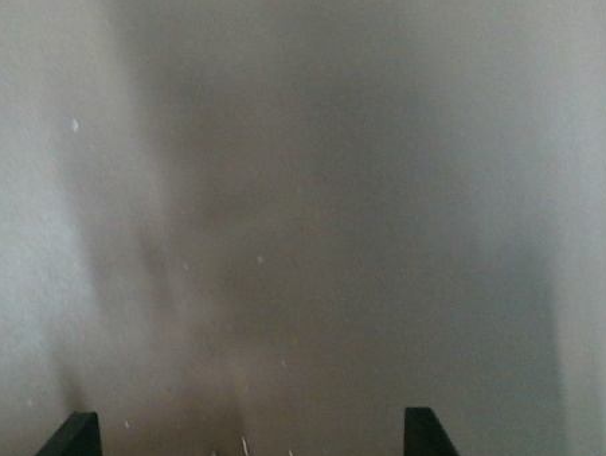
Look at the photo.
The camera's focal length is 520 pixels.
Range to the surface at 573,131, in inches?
about 11.6 inches
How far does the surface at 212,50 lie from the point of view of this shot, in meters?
about 0.239 meters
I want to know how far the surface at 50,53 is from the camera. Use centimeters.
about 21.9 centimeters
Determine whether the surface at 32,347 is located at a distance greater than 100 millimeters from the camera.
yep
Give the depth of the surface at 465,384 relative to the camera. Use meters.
about 0.296 meters
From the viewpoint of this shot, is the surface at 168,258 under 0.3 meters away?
yep
